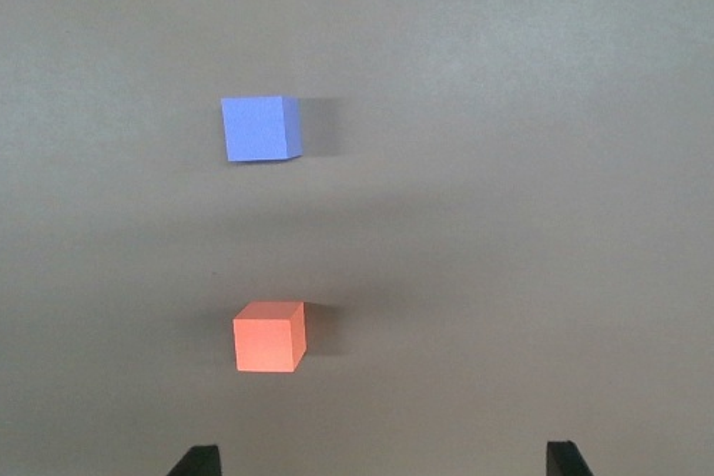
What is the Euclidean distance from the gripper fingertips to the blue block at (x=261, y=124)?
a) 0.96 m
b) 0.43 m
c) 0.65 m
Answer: b)
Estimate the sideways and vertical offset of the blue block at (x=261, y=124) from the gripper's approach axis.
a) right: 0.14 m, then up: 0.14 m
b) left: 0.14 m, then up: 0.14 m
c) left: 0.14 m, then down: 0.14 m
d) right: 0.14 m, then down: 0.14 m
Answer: b)
